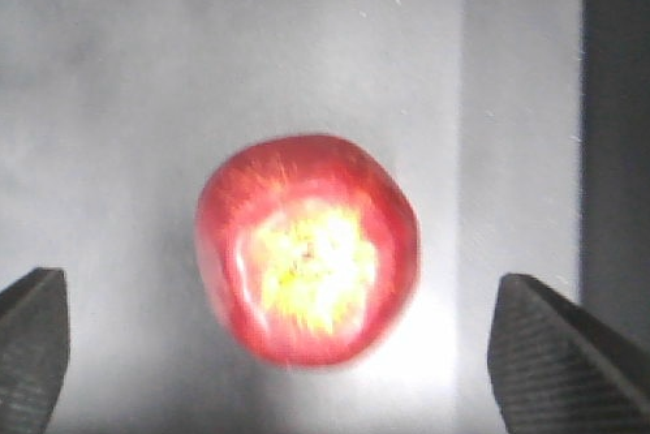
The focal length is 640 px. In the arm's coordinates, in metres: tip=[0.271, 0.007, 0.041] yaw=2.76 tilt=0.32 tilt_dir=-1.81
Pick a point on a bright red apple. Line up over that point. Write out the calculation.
Bright red apple: at (308, 243)
Spot straight below the gripper: (294, 253)
Gap right in the image ≈ 0.003 m
Gap up in the image ≈ 0.002 m
Image right, in the arm's axes = (cos(yaw), sin(yaw)) = (cos(2.76), sin(2.76)) = (-0.928, 0.372)
Image up, in the arm's axes = (-sin(yaw), cos(yaw)) = (-0.372, -0.928)
Move = gap right · image right + gap up · image up = 0.003 · (-0.928, 0.372) + 0.002 · (-0.372, -0.928) = (-0.004, -0.001) m
Target = tip + move = (0.271, 0.007) + (-0.004, -0.001) = (0.267, 0.006) m
Distance to move = √((-0.004)² + (-0.001)²) = 0.004 m
Lined up already (within 0.02 m)? 0.004 < 0.02, so yes
